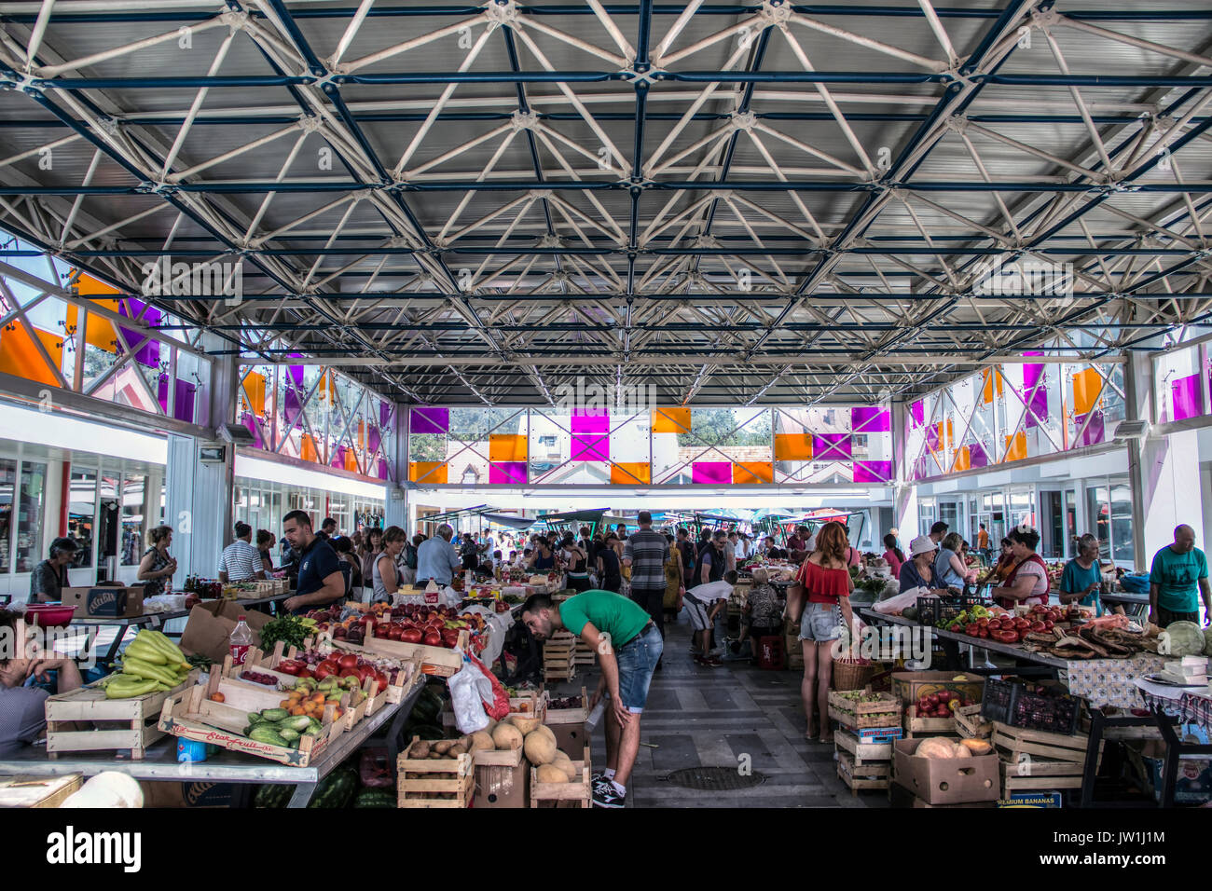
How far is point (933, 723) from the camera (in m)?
5.613
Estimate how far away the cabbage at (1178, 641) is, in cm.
546.1
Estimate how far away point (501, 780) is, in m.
4.348
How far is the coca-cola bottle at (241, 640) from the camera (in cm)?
478.1
